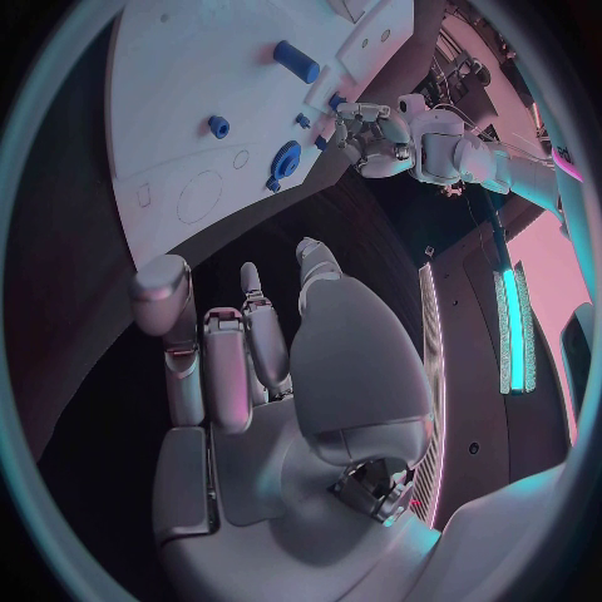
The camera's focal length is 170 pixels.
- Which one is closer to the lens, point 297,148 or point 302,124, in this image? Use a full sentence.
- From the camera's viewpoint, the closer of point 297,148 and point 302,124 is point 302,124.
- Which one is closer to the lens, point 284,186 or point 369,201, in this image? Use a full sentence.
- From the camera's viewpoint, the closer of point 284,186 and point 369,201 is point 284,186.
- Which one is closer to the lens, point 388,223 or point 275,114, in this image? Use a full sentence.
- From the camera's viewpoint, the closer of point 388,223 and point 275,114 is point 275,114.
- Estimate the distance that separates point 388,223 and point 284,186. (in cm) Use a full sentence.
- Point 284,186 lies at a distance from point 388,223 of about 227.8 centimetres.
- Depth reading at point 322,143? (in cm) Use a full sentence.
- The estimated depth of point 322,143 from the camera is 26.9 centimetres.
- How much distance lies between point 302,124 and point 322,143, point to point? (in cm) Use a full sentence.
- Measured in 3D, the distance from point 302,124 to point 322,143 is 10.4 centimetres.
- Measure the straight-line distance from point 297,148 to point 275,114. (in cm) Use a full sentence.
- Point 275,114 lies at a distance from point 297,148 of about 9.0 centimetres.
